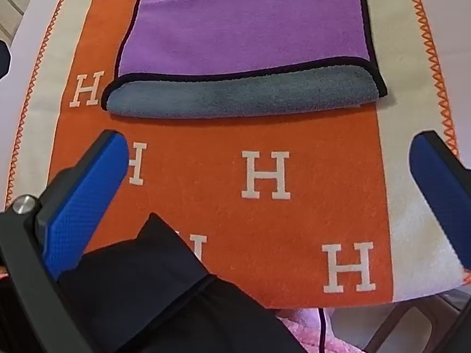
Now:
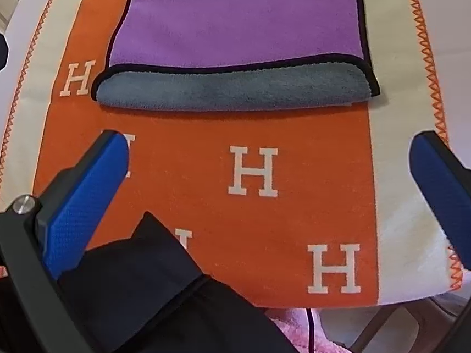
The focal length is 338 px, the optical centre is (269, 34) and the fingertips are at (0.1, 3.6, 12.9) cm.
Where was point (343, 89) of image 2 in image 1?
[351, 91]
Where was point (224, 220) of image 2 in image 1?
[238, 224]
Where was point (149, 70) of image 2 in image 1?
[159, 79]
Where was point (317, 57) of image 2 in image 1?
[325, 61]
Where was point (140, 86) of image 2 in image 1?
[150, 95]
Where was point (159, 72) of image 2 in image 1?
[169, 80]
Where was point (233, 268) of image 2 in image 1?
[248, 270]
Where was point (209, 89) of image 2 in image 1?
[219, 95]
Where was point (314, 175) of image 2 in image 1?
[325, 176]
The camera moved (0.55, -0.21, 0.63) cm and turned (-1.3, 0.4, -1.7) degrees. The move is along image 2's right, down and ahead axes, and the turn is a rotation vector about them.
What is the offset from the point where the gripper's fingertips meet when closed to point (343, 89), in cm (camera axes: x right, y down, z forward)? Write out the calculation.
Match in image 1: (351, 91)
Lens distortion: small
Without the rotation = (351, 91) rotated by (1.3, -0.4, 1.7) degrees = (347, 85)
Shift in x = 347 - 343 = 4 px, too small to triangulate
Estimated depth: about 29.8 cm
Right of the camera: about 6.7 cm
Down from the camera: about 4.9 cm
Offset = (right, down, depth) - fingertips = (6.7, 4.9, 29.8) - (0.1, 3.6, 12.9) = (6.6, 1.3, 16.9) cm
Between the fingers? no
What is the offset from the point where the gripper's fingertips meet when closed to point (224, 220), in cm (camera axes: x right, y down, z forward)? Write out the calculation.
Match in image 1: (238, 224)
Lens distortion: too large to triangulate
Estimated depth: about 26.4 cm
Right of the camera: about -4.0 cm
Down from the camera: about 16.4 cm
Offset = (right, down, depth) - fingertips = (-4.0, 16.4, 26.4) - (0.1, 3.6, 12.9) = (-4.1, 12.8, 13.5) cm
Between the fingers? no
